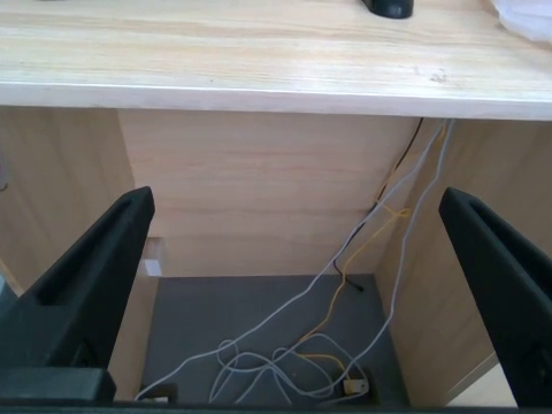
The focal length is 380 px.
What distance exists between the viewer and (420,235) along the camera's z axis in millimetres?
969

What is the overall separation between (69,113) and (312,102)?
431 millimetres

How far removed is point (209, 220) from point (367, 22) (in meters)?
0.734

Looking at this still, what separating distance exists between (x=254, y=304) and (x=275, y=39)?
919 millimetres

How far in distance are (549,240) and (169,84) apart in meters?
0.609

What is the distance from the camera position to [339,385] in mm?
1029

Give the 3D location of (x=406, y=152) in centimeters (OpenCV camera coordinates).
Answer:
(30.9, -12.8, 90.9)

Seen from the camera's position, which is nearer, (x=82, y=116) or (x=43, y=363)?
(x=43, y=363)

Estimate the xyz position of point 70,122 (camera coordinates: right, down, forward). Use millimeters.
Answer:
(-313, -128, 569)

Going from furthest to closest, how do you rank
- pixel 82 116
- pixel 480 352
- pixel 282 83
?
pixel 480 352
pixel 82 116
pixel 282 83

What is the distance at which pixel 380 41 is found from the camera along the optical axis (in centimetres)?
37.4

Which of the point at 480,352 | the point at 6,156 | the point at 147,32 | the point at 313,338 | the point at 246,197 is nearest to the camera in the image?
the point at 147,32

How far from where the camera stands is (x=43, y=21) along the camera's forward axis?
0.363m

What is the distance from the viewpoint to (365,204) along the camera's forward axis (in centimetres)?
103.6

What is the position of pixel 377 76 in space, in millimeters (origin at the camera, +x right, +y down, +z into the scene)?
(86, -110, 324)

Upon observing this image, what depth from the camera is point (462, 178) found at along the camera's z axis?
797mm

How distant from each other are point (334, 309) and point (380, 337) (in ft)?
0.510

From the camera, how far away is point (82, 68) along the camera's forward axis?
0.307 metres

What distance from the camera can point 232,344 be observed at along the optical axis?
107.4 centimetres

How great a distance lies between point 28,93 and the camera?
29.1 cm

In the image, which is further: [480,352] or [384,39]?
[480,352]

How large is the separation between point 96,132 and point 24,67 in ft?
1.259

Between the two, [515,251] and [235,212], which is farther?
[235,212]
